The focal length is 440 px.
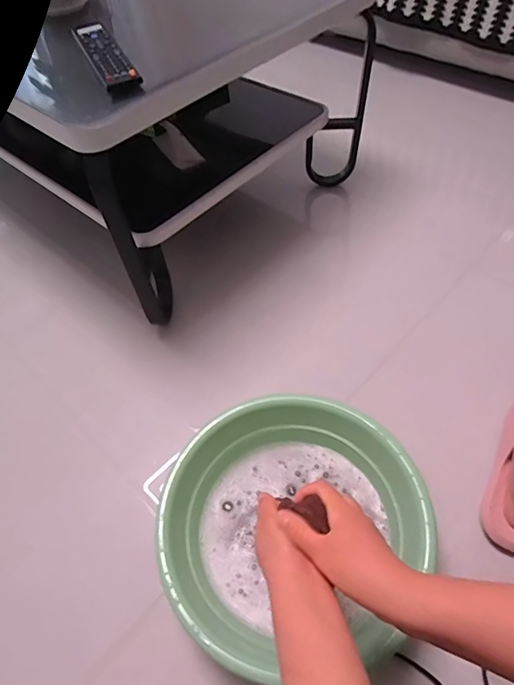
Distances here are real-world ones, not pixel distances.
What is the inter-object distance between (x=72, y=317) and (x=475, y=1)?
1345 millimetres

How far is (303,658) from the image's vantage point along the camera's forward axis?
31.5 cm

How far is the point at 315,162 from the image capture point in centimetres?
112.4

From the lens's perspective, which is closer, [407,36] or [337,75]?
[407,36]

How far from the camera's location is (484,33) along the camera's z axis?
1.256 m

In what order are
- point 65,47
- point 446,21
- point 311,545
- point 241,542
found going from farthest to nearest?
point 446,21 → point 65,47 → point 241,542 → point 311,545

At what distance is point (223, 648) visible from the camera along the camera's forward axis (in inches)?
20.00

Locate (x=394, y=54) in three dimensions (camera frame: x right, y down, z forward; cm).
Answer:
(45.3, -94.9, 146.1)

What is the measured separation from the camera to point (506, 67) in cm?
124.5

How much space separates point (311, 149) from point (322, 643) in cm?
101.5

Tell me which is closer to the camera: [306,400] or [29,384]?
[306,400]

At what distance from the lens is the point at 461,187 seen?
1556 millimetres

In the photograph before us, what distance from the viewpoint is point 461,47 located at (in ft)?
4.292

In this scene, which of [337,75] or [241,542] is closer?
[241,542]

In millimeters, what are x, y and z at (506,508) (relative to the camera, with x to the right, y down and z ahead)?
(351, 233, 623)

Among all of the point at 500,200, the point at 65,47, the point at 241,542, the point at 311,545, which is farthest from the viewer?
the point at 500,200

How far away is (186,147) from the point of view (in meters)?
0.934

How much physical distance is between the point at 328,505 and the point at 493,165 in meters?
1.486

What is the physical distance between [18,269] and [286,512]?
98.7cm

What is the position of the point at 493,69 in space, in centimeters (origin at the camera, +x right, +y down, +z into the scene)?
(68.6, -79.2, 128.4)

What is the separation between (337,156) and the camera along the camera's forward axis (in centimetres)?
110.0

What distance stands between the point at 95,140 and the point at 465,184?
1.372 m

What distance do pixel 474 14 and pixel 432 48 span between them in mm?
155
